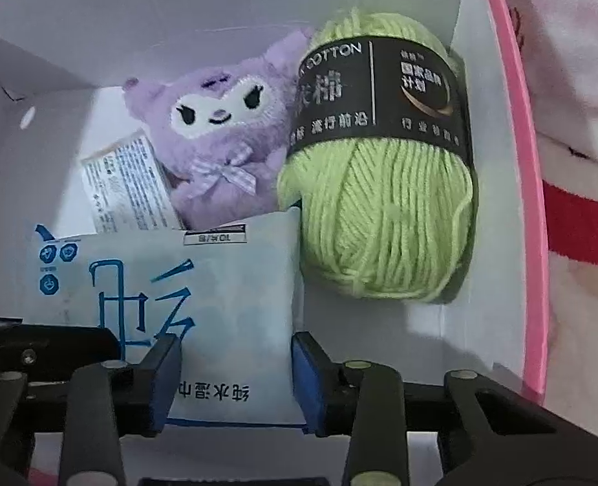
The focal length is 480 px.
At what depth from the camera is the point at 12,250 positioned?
0.794ft

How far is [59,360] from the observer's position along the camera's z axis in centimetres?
11.8

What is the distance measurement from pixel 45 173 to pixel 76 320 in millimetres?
150

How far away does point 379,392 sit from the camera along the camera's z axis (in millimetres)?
87

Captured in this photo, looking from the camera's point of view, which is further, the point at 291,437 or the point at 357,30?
the point at 291,437

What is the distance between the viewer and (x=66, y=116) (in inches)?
10.55

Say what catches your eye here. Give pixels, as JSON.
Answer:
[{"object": "pink box", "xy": [505, 2]}]

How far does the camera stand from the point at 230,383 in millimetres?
139

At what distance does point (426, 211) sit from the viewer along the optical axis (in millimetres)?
159

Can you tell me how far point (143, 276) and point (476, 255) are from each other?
11.6cm

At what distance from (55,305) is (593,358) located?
23.0cm

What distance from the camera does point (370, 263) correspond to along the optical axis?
167 millimetres

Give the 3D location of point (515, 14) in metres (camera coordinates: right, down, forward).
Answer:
(0.103, -0.102, 0.188)

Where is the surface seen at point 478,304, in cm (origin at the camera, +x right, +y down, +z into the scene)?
(6.3, 2.1, 16.1)

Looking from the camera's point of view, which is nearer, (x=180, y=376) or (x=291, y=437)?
(x=180, y=376)

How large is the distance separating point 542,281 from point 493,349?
0.122 ft

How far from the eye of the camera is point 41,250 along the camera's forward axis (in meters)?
0.151

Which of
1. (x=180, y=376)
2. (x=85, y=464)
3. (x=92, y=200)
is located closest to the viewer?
(x=85, y=464)
